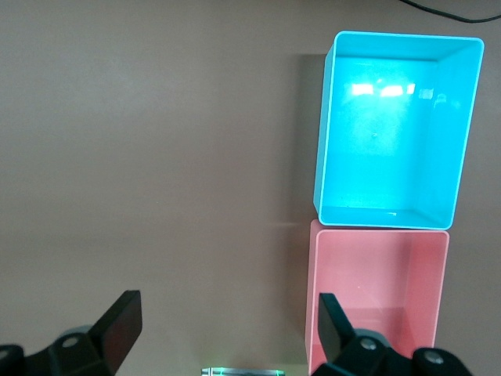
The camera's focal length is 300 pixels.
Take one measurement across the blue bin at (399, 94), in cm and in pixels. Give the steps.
True size ≈ 32.6 cm
Edges: (390, 226), (406, 34)
Size in the image = sqrt((406 - 390)^2 + (226 - 34)^2) = 193 px
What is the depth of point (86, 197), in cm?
62.7
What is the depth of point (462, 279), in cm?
66.3
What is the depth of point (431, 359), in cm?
9.4
